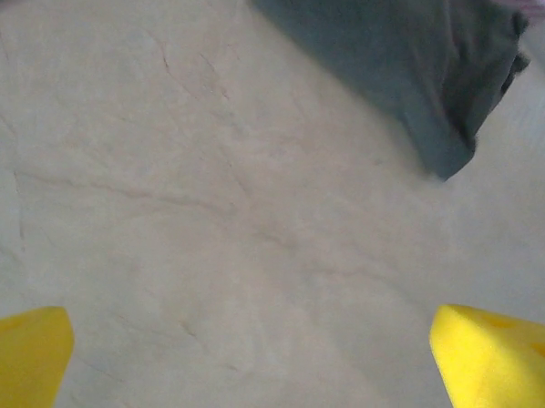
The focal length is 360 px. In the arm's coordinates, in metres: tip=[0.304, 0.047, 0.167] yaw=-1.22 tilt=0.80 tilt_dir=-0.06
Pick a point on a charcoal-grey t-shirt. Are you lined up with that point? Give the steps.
Charcoal-grey t-shirt: at (409, 48)
Spot straight below the gripper: (160, 303)
Gap right in the picture ≈ 0.170 m
Gap up in the picture ≈ 0.188 m
Picture right, in the arm's axes = (cos(yaw), sin(yaw)) = (cos(-1.22), sin(-1.22)) = (0.344, -0.939)
Picture up, in the arm's axes = (-sin(yaw), cos(yaw)) = (0.939, 0.344)
Move = gap right · picture right + gap up · picture up = 0.170 · (0.344, -0.939) + 0.188 · (0.939, 0.344) = (0.235, -0.095) m
Target = tip + move = (0.304, 0.047) + (0.235, -0.095) = (0.539, -0.048) m
Length of the move = √(0.235² + (-0.095)²) = 0.253 m
Lined up (within 0.02 m)? 0.253 ≥ 0.02, so no
